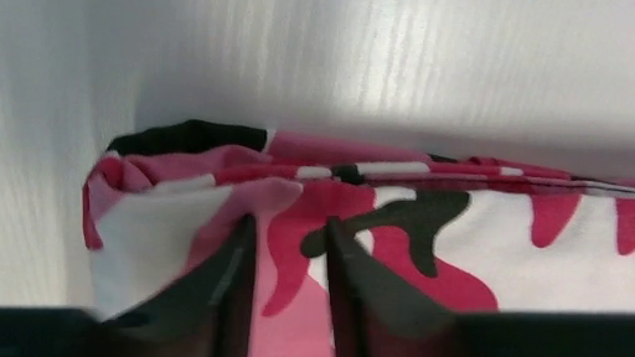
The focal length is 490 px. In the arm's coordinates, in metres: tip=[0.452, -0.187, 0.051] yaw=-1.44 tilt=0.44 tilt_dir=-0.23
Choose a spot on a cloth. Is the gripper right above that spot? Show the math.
Cloth: at (488, 233)
Spot straight below the gripper: (288, 226)
Gap right in the image ≈ 0.071 m
Gap up in the image ≈ -0.012 m
Image right, in the arm's axes = (cos(yaw), sin(yaw)) = (cos(-1.44), sin(-1.44)) = (0.130, -0.991)
Image up, in the arm's axes = (-sin(yaw), cos(yaw)) = (0.991, 0.130)
Move = gap right · image right + gap up · image up = 0.071 · (0.130, -0.991) + (-0.012) · (0.991, 0.130) = (-0.003, -0.072) m
New position = tip + move = (0.452, -0.187) + (-0.003, -0.072) = (0.449, -0.259) m
Length of the move = √((-0.003)² + (-0.072)²) = 0.072 m
Lined up (within 0.02 m)? 0.072 ≥ 0.02, so no
